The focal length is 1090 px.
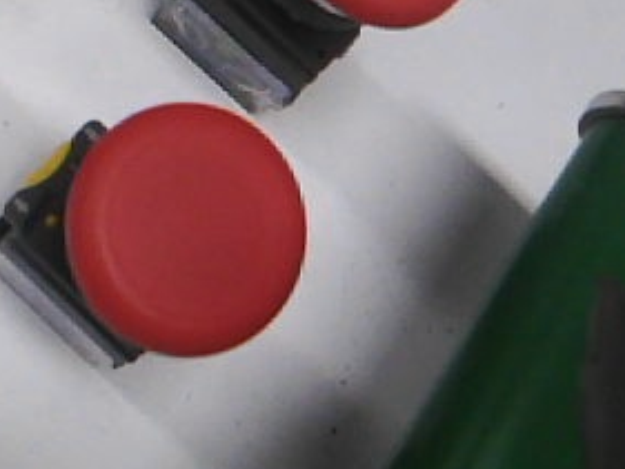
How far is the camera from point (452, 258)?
272 millimetres

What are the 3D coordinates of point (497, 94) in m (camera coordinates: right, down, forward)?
(0.048, -0.036, 0.283)

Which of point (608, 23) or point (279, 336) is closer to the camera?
point (279, 336)

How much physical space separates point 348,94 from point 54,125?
73mm

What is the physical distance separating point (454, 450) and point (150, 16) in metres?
0.118

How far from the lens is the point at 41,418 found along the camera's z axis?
226mm

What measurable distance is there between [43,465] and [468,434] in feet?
0.290

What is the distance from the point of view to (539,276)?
0.669 feet

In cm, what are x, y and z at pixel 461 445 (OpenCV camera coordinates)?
(2.5, 3.5, 19.1)

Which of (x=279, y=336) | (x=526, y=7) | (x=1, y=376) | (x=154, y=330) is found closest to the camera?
(x=154, y=330)

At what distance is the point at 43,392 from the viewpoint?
8.93 inches

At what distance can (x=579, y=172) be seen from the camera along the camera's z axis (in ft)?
0.706

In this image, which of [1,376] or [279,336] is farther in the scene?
[279,336]

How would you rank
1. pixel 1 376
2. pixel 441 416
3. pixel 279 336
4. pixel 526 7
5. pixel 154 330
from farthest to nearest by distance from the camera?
1. pixel 526 7
2. pixel 279 336
3. pixel 1 376
4. pixel 441 416
5. pixel 154 330

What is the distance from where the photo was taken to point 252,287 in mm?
168

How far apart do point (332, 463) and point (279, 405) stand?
0.018 m

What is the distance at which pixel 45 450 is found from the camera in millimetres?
226

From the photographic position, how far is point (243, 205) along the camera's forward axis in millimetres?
169

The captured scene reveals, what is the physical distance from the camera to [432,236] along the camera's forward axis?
0.886ft

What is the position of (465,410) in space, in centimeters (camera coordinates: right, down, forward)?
(2.6, 3.0, 19.3)

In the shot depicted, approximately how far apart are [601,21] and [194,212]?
0.175m

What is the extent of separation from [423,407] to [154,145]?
7.1 centimetres

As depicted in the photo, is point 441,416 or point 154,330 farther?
point 441,416
